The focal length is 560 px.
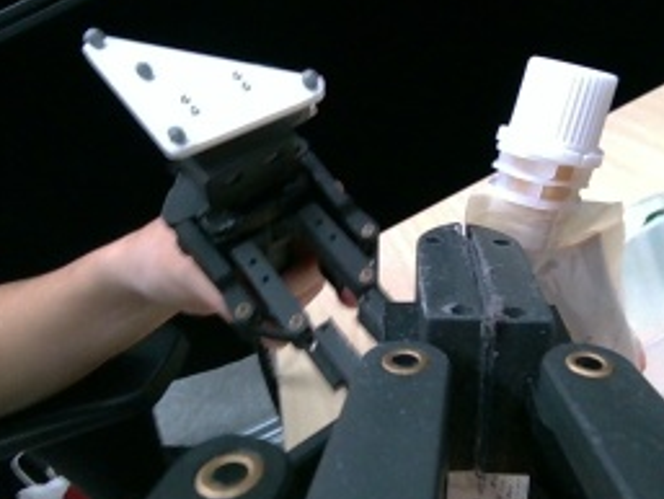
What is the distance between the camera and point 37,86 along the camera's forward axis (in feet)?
3.353

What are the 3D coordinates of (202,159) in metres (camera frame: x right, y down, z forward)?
(-0.053, -0.038, 0.241)

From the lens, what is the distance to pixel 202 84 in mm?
225

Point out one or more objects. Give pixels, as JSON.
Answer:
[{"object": "white cap", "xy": [559, 107]}]

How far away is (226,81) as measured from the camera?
0.742ft

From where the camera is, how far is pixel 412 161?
3.686ft

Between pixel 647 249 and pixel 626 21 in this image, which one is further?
pixel 626 21

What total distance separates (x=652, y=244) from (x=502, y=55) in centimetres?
87.5

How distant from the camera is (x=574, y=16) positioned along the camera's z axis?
1.009 metres

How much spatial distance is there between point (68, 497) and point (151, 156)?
2.119 ft

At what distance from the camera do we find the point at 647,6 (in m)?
1.006

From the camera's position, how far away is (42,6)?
36.78 inches

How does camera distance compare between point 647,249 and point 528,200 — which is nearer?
point 528,200

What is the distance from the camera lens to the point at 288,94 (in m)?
0.230

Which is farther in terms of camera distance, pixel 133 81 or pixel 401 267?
pixel 401 267

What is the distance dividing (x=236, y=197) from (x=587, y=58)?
102.2 centimetres

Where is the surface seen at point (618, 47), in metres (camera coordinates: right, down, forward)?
(0.571, -0.403, 1.039)

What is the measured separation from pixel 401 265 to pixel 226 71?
30.5 cm
